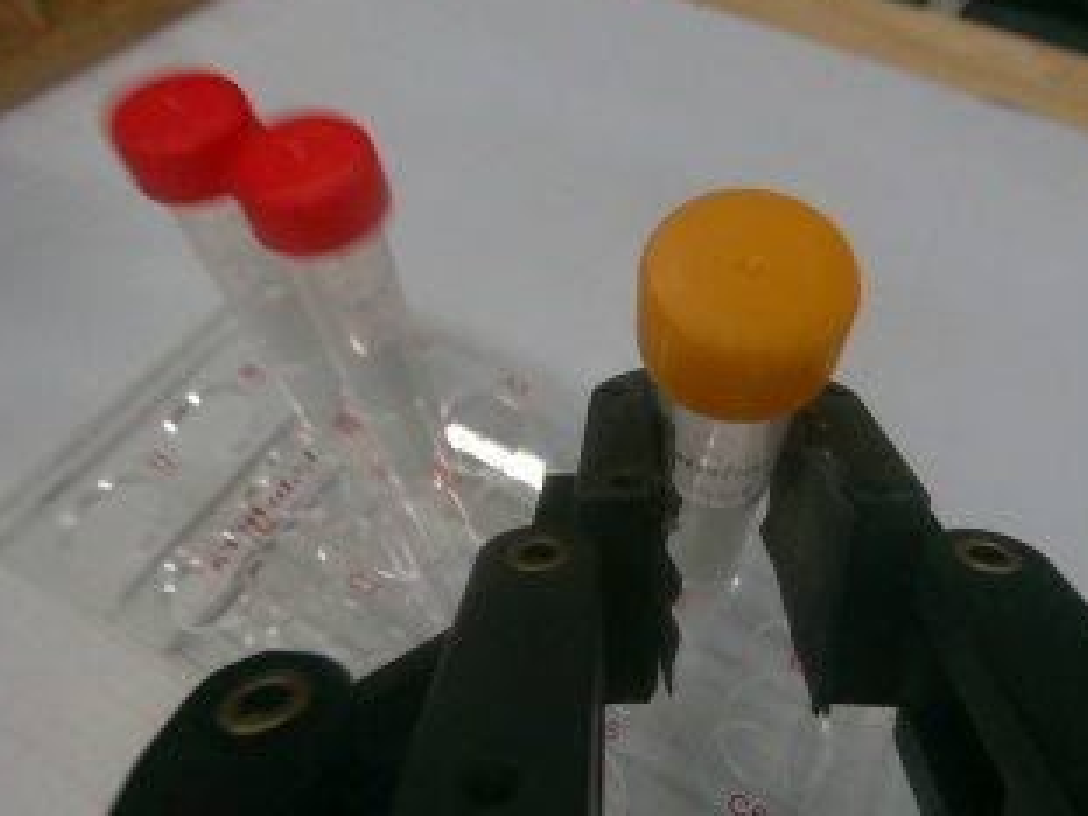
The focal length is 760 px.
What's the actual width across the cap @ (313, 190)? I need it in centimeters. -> about 2.0 centimeters
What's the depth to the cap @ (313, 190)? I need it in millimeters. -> about 104 millimeters
